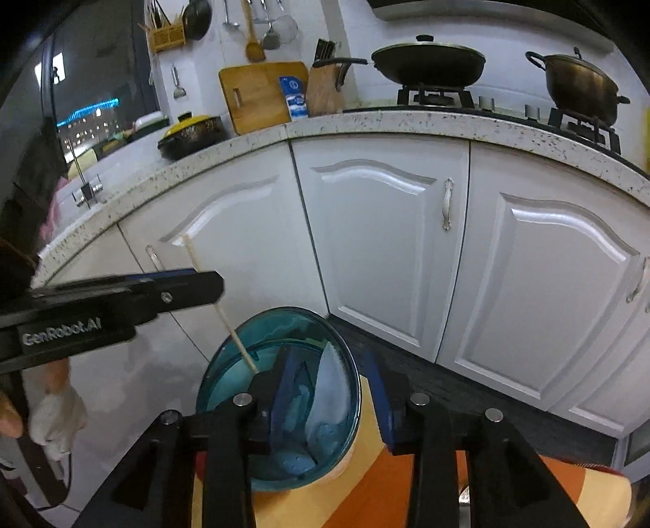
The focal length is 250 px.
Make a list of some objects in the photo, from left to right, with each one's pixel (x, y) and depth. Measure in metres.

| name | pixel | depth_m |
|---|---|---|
| wooden cutting board | [255, 98] | 0.677 |
| blue white packet | [291, 87] | 0.704 |
| teal glass bowl | [308, 334] | 0.177 |
| wooden knife block | [322, 97] | 0.739 |

